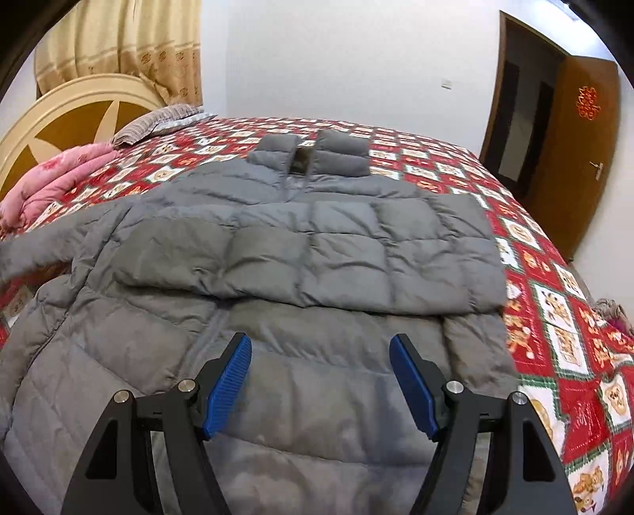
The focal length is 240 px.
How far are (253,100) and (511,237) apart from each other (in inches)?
97.55

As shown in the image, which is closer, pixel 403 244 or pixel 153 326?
pixel 153 326

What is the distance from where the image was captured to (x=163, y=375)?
0.123m

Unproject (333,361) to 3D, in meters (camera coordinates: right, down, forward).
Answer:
(0.008, 0.054, 0.142)

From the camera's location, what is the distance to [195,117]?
45.75 inches

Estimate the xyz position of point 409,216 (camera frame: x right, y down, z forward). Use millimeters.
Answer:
(98, -61, 248)

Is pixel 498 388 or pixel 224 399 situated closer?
pixel 224 399

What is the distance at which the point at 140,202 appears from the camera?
9.34 inches

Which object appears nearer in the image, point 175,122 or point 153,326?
point 153,326

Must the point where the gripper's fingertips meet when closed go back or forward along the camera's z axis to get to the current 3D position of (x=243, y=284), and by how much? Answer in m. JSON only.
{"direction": "forward", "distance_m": 0.054}

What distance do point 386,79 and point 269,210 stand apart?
2.101m

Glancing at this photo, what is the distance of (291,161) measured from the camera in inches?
14.41

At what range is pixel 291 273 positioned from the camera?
0.634 feet

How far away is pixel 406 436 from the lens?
0.107 meters

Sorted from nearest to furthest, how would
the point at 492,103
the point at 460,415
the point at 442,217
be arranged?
the point at 460,415
the point at 442,217
the point at 492,103

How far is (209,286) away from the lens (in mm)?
179

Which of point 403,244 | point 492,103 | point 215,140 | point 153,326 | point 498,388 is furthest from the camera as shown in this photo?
point 492,103

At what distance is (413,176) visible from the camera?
18.87 inches

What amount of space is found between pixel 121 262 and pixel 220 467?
0.655 feet

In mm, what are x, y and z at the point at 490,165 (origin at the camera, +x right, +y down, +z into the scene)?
(2701, -1694, 2873)

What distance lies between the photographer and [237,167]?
0.359 m

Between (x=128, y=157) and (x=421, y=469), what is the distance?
116.0 cm

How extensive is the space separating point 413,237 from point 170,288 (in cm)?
22.1

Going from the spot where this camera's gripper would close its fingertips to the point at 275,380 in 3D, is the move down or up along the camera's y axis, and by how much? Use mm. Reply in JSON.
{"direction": "down", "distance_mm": 27}

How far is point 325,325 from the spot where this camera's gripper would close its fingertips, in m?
0.029

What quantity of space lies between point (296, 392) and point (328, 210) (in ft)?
0.669

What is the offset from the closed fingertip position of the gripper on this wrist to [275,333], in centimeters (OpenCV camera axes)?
(-3.0, 0.3, 2.5)
